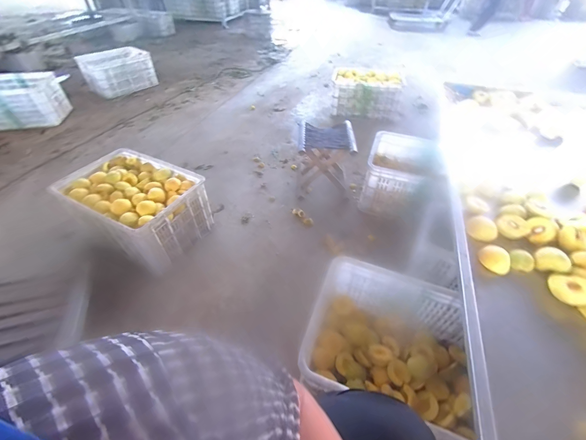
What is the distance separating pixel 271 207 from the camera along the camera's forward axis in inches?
55.77

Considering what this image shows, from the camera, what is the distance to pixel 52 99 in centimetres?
208.9

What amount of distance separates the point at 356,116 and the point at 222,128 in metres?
1.121

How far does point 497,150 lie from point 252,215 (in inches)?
46.74

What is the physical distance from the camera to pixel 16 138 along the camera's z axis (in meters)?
1.908

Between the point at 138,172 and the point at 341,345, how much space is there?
114.2 centimetres

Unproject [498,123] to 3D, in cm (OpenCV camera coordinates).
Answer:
(100.6, -47.4, 129.8)

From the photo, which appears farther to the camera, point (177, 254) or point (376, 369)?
point (177, 254)

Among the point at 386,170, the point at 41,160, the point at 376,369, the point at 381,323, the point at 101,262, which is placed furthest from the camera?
the point at 41,160

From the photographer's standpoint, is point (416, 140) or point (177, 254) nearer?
point (177, 254)

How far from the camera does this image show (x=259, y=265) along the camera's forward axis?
3.940 ft

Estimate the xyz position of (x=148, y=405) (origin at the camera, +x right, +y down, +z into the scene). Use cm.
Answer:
(-8.0, 10.3, 14.7)

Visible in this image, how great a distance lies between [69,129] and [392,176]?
238.3 centimetres

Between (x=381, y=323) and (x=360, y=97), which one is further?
(x=360, y=97)

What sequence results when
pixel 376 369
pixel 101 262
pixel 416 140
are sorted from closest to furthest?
pixel 376 369
pixel 101 262
pixel 416 140

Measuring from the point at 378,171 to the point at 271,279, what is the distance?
0.686 m

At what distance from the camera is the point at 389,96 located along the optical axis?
209.8 cm

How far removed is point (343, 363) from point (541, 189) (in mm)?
983

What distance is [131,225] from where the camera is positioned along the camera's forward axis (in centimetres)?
97.6

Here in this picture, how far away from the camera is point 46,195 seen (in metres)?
1.540

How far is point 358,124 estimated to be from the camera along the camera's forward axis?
232.4 centimetres

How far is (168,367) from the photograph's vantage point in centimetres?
17.1

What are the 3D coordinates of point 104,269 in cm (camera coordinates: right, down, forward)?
(-72.8, 19.3, 102.5)
